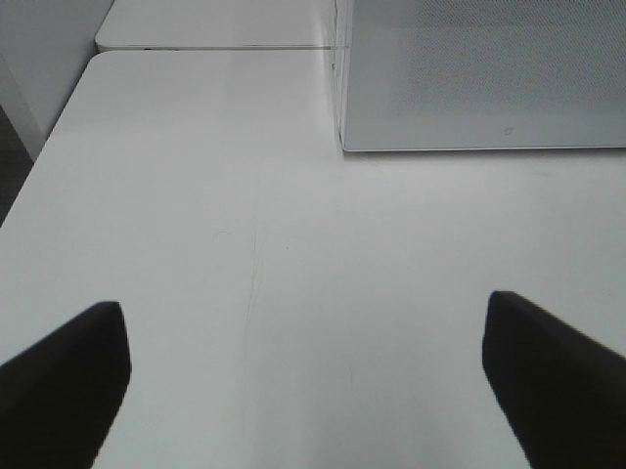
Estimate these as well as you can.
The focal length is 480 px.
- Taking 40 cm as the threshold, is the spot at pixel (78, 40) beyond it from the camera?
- Yes.
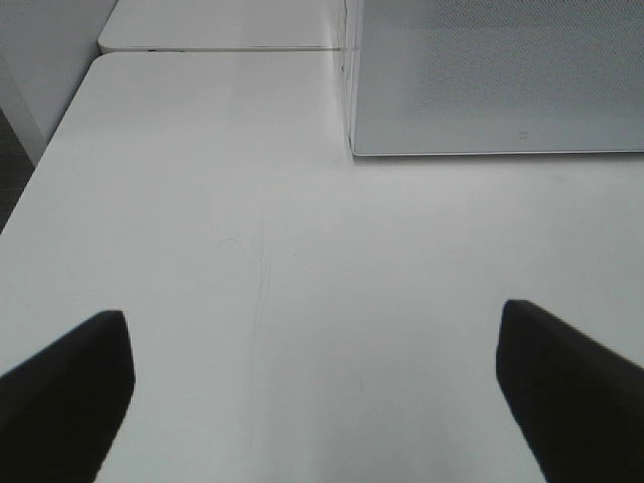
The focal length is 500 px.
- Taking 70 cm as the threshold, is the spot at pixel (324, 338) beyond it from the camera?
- No.
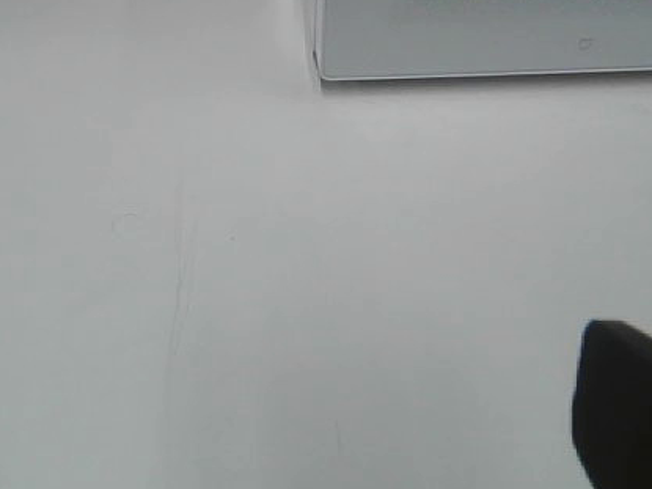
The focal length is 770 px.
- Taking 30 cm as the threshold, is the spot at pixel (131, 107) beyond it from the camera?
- Yes.
